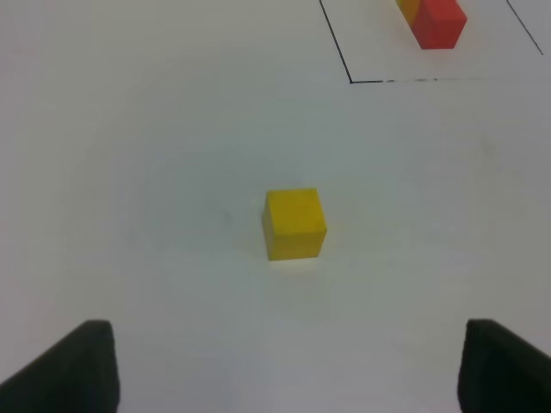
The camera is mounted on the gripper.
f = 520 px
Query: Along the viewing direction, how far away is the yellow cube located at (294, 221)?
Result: 37.6 centimeters.
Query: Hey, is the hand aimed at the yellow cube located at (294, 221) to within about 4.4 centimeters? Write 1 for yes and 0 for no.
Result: 0
